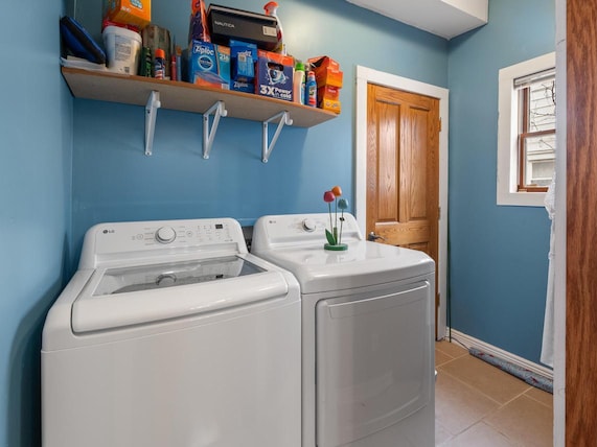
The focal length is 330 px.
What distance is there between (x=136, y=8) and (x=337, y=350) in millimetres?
1568

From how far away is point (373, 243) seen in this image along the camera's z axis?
1848 millimetres

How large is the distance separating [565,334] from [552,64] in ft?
7.46

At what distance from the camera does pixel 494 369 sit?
2.40 m

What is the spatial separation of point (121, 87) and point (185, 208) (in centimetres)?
62

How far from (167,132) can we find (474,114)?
2313 mm

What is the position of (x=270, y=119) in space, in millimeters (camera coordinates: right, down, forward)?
(-157, -582, 1852)

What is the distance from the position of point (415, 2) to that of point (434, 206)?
1.51 m

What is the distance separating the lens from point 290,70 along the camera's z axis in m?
1.62

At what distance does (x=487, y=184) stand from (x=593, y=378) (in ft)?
7.53

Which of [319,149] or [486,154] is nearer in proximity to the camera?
[319,149]

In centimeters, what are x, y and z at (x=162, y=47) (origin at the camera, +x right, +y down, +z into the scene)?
(-62, -80, 150)

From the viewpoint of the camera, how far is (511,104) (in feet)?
7.82

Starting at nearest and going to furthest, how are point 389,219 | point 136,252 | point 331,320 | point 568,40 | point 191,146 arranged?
point 568,40
point 331,320
point 136,252
point 191,146
point 389,219

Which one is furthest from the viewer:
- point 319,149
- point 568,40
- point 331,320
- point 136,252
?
point 319,149

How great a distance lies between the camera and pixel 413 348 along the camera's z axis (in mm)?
1363

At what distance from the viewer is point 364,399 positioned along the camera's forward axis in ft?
4.09

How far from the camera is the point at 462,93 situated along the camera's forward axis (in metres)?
2.71

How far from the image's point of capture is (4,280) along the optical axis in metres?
0.69

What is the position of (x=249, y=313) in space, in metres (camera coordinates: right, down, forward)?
(-0.15, 0.28, 1.02)

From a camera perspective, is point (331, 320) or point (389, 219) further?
point (389, 219)

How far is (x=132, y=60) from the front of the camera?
1.36m

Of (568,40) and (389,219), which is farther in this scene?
(389,219)
